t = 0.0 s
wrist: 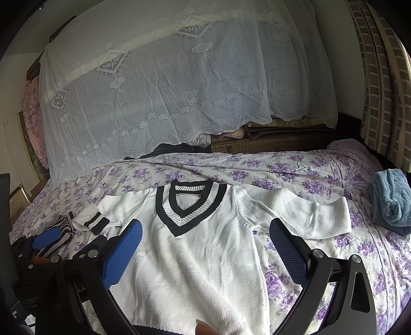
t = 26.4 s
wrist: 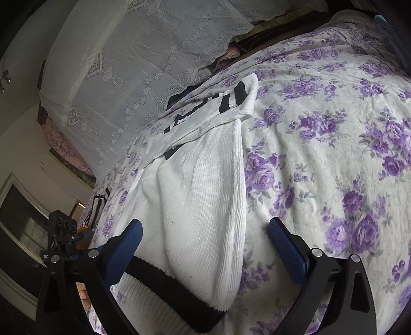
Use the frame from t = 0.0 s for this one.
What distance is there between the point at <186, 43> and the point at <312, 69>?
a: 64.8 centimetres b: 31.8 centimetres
a: 64.8 centimetres
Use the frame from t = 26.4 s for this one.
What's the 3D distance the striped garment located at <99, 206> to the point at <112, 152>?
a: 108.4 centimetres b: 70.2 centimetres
b: 70.2 centimetres
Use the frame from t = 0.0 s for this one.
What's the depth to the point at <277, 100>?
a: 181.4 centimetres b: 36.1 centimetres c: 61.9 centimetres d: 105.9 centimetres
c: 61.9 centimetres
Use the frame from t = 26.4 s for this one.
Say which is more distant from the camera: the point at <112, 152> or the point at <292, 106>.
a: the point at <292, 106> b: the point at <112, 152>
b: the point at <112, 152>
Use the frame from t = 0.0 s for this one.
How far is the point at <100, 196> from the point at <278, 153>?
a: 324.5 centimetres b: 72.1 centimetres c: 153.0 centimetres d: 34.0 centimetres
b: 72.1 centimetres
